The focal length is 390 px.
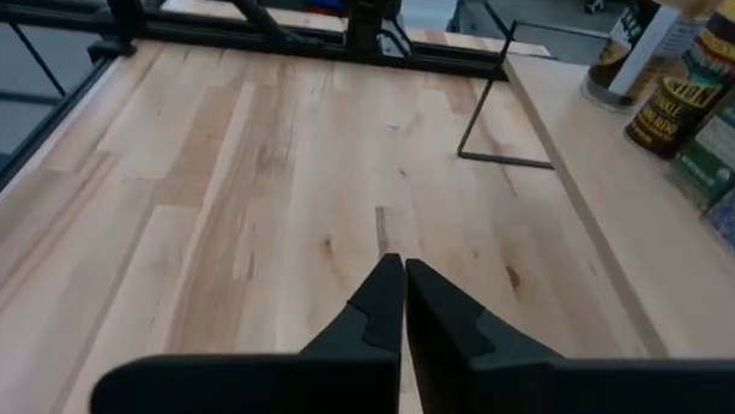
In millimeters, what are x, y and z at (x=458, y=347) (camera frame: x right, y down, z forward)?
(14, 22, 61)

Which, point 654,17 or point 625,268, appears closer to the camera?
point 625,268

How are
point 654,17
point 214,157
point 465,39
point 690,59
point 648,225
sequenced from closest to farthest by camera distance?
point 648,225 → point 690,59 → point 654,17 → point 214,157 → point 465,39

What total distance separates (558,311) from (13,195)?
0.532 meters

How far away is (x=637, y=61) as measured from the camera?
31.6cm

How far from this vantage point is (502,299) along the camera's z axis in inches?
14.51

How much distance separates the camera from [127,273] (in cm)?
33.0

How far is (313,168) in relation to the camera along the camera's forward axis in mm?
455

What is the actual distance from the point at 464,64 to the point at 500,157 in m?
0.237

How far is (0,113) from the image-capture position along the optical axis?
150.8cm

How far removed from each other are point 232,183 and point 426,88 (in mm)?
360

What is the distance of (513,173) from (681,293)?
0.311m

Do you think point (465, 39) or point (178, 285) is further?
point (465, 39)

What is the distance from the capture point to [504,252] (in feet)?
1.348

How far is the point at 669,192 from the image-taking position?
0.276 meters

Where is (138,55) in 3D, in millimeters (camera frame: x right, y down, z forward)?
(-339, -223, 568)

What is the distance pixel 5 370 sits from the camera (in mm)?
267

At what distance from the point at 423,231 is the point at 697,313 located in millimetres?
242

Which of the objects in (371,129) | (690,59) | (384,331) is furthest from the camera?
(371,129)

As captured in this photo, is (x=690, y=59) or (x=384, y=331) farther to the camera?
(x=690, y=59)

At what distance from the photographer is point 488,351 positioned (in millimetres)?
59

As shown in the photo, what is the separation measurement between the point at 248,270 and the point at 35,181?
0.240 m

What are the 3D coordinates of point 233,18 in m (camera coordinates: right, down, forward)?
(-0.229, -0.321, 0.656)
